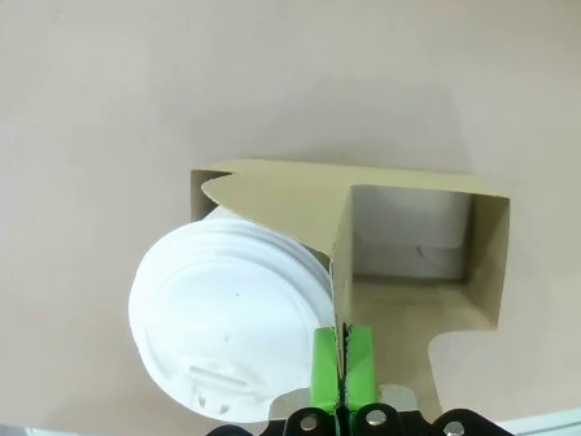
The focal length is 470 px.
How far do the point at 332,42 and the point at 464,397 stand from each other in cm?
30.5

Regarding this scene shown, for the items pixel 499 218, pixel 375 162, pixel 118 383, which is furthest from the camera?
pixel 118 383

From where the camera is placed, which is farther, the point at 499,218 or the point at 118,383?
the point at 118,383

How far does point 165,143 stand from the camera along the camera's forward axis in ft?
1.144

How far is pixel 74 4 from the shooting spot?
336 millimetres

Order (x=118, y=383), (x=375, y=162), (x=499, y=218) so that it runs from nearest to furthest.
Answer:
1. (x=499, y=218)
2. (x=375, y=162)
3. (x=118, y=383)

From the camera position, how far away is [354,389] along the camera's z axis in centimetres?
12.3

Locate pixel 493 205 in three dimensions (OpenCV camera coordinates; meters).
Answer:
(0.140, -0.009, 0.305)

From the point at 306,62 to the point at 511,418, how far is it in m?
0.344

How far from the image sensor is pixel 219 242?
18.1 centimetres

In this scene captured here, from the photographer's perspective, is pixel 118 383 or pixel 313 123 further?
pixel 118 383

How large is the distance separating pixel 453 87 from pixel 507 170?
7.3 centimetres

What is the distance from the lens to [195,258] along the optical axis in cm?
18.1

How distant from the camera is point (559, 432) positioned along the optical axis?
52.1 centimetres

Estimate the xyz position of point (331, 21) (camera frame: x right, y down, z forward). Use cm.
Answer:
(2.7, -14.1, 31.6)

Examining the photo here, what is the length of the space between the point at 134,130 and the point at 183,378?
0.737ft

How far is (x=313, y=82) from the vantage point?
326 millimetres

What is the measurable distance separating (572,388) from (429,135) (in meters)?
0.260

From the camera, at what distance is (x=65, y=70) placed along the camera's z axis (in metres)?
0.348

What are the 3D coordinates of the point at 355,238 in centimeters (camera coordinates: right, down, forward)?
(4.8, 1.5, 34.4)

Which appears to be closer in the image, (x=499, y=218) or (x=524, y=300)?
(x=499, y=218)

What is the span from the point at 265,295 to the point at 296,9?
0.229 m

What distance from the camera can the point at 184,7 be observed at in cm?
32.7
